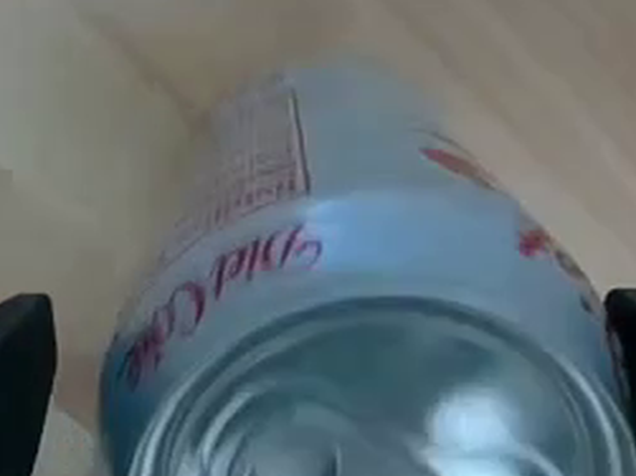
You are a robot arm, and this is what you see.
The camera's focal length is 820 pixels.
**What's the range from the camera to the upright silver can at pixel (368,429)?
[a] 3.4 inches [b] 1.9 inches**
[a]

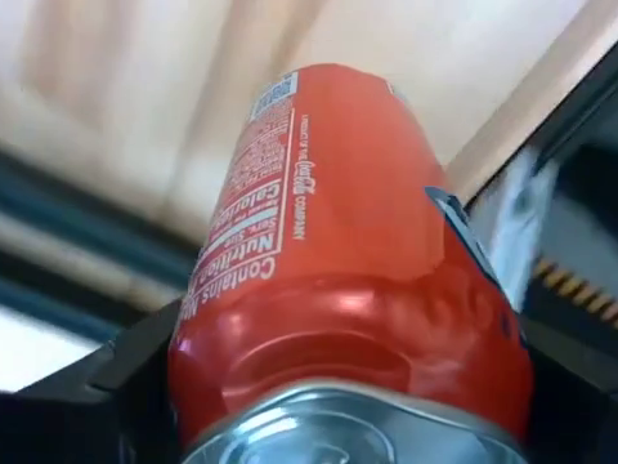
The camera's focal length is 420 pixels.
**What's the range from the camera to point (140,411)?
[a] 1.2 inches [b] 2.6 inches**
[b]

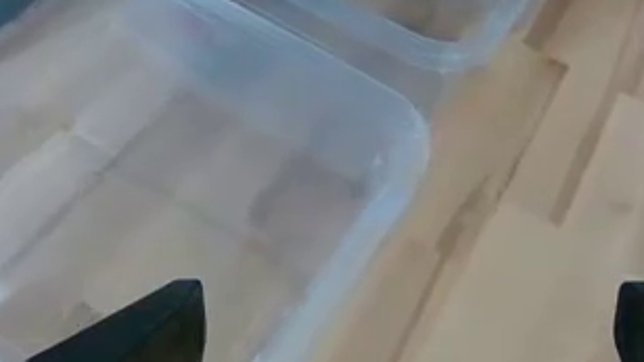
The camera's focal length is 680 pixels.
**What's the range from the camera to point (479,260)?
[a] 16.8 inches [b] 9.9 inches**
[a]

